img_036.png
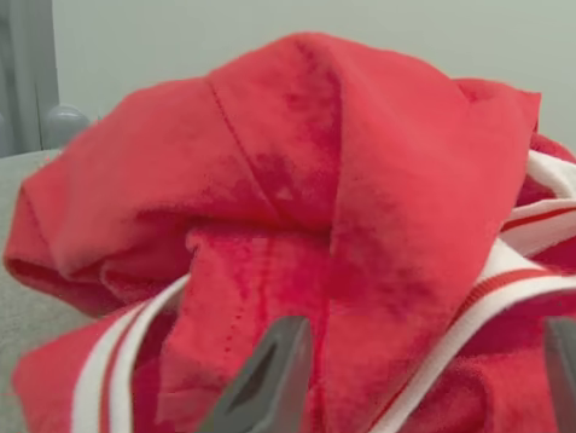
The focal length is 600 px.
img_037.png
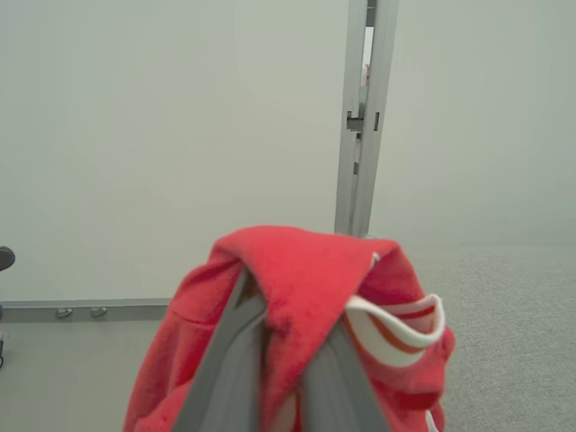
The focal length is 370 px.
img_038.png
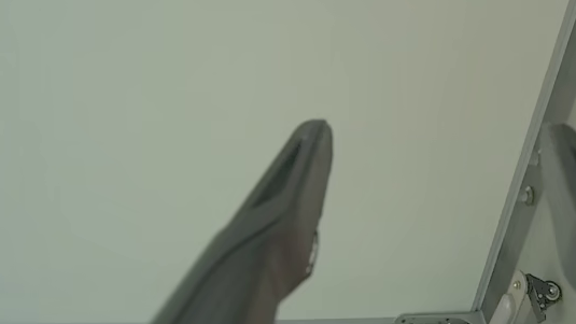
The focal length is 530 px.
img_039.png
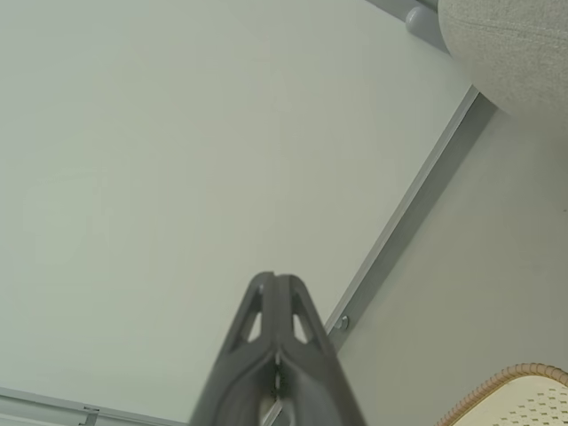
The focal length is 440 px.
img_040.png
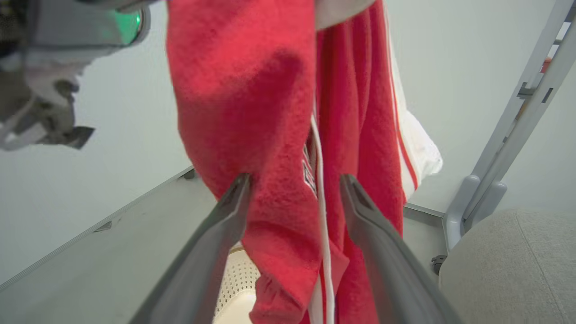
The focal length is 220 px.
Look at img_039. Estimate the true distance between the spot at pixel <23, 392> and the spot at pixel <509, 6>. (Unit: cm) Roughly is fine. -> 102cm.
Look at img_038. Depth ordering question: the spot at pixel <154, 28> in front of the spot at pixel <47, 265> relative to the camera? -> Yes.
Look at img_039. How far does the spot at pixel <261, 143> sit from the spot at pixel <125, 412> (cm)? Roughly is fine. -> 66cm.
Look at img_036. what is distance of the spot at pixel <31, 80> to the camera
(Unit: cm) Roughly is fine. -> 58cm.
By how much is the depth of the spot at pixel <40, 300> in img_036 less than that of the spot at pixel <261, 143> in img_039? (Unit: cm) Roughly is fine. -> 50cm.
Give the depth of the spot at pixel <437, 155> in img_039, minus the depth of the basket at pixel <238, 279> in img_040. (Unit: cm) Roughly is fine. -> 26cm.
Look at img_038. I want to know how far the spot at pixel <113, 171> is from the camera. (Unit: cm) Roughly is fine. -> 85cm.
